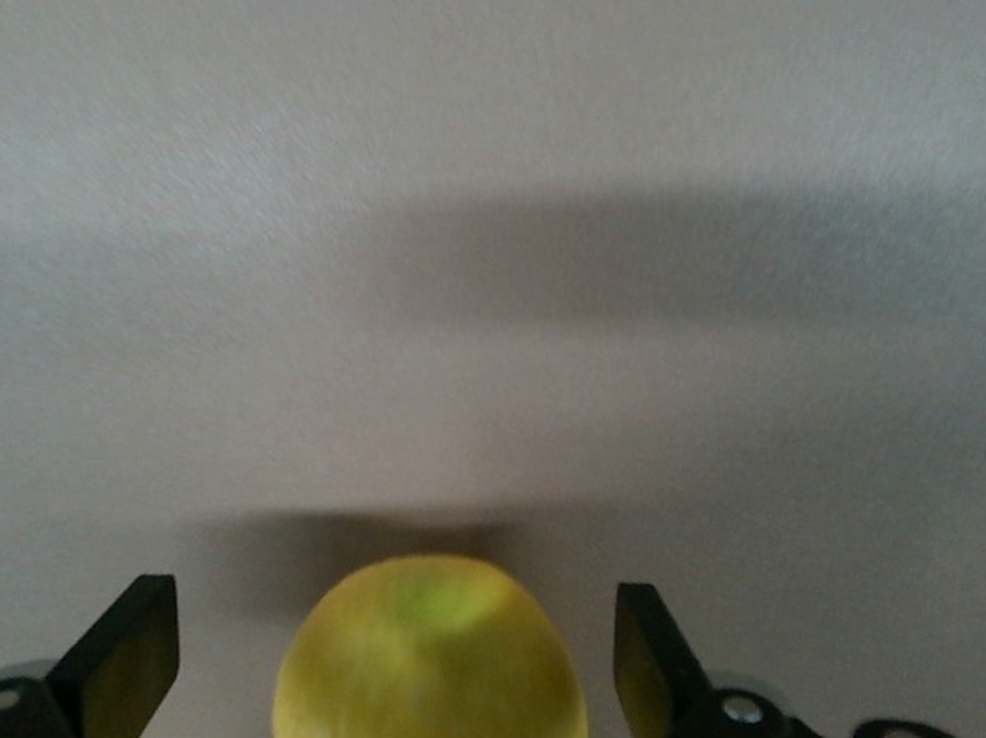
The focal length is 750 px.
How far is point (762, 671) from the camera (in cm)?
18.5
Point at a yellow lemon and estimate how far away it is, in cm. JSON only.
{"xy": [427, 675], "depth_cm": 13.7}
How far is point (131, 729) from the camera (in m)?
0.13
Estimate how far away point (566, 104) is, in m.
0.17
